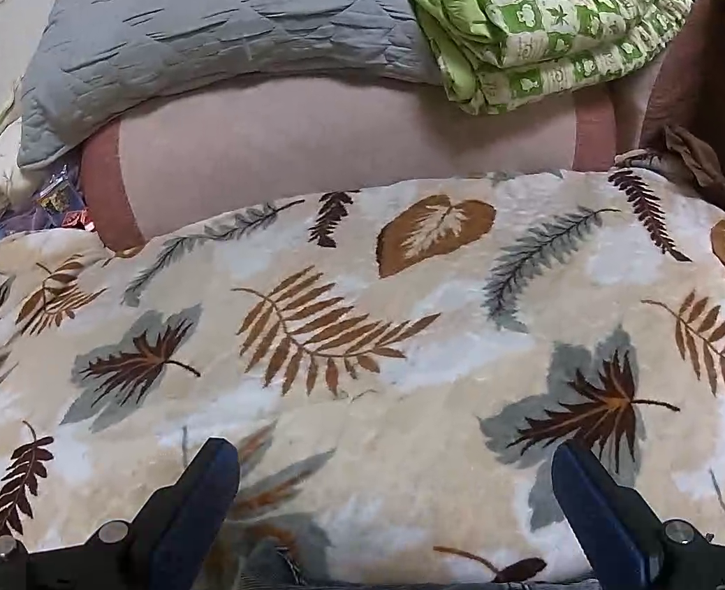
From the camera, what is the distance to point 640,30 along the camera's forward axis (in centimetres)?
41.5

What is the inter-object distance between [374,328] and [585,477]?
27.1 cm

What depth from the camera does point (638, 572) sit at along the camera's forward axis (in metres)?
0.055

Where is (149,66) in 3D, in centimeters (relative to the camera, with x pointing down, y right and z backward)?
(-28.3, -26.4, -42.7)

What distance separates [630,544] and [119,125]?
2.097 ft

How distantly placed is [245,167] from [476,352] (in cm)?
37.3

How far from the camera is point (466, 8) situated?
1.198 feet

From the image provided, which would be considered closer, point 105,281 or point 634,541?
point 634,541

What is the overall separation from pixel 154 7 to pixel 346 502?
1.910 feet

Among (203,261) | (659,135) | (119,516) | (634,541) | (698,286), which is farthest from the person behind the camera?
(659,135)

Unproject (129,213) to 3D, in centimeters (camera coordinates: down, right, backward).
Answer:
(-11.6, -32.2, -52.4)

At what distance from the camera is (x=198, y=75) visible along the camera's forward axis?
459mm

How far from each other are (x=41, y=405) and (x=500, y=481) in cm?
40.9

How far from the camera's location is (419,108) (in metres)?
0.496

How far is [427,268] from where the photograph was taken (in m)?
0.403

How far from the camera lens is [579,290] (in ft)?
1.160

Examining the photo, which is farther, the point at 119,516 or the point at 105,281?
the point at 105,281

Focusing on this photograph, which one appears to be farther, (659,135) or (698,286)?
(659,135)

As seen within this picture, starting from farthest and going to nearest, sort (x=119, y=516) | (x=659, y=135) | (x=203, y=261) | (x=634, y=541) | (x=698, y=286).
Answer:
(x=659, y=135) → (x=203, y=261) → (x=698, y=286) → (x=119, y=516) → (x=634, y=541)

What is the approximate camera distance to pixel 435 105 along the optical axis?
0.494 meters

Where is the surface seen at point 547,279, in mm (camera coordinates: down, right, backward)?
(-16, 171, -371)

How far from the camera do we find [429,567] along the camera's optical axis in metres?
0.205

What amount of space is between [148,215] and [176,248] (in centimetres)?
9.0
